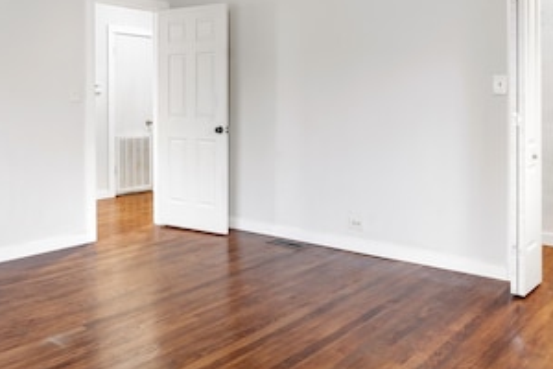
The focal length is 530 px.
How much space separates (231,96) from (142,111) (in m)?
2.55

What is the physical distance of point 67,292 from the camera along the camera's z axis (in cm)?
351

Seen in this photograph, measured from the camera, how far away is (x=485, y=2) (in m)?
3.80

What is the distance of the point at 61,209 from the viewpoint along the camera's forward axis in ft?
14.8

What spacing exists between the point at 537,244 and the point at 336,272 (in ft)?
4.42

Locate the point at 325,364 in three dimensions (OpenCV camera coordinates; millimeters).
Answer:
(211, 834, 2699)

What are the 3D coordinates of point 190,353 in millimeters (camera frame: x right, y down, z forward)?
(-441, 821, 2732)

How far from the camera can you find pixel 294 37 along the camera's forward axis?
4741mm

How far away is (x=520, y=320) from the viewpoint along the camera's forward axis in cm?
334

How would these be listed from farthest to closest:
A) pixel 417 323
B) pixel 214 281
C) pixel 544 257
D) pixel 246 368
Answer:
pixel 544 257 → pixel 214 281 → pixel 417 323 → pixel 246 368

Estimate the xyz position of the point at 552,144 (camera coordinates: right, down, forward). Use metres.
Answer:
(2.38, -0.38, 4.97)

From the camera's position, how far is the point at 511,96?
11.7ft

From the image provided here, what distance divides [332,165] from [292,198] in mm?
535

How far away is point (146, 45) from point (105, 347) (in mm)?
5437

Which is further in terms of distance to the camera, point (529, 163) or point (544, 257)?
point (544, 257)

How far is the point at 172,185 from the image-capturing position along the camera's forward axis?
17.4 ft

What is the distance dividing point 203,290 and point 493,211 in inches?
82.2

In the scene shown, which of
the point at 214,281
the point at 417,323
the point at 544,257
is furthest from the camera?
the point at 544,257

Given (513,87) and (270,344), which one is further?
(513,87)

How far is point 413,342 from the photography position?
298cm

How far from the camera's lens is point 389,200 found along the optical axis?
174 inches

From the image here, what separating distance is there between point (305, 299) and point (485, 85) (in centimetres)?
195

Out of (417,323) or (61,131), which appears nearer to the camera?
(417,323)
